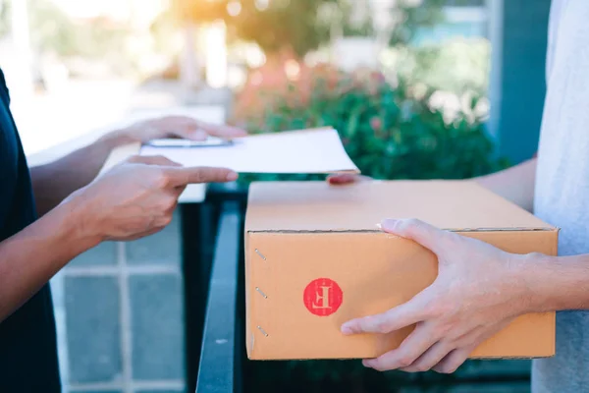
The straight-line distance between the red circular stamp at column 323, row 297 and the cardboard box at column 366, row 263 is 5.7 cm.
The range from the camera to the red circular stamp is 103.0 cm.
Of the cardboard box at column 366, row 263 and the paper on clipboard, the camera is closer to the cardboard box.
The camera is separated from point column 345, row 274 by 102.4 cm.
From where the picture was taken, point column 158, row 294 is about 165.3 cm away.
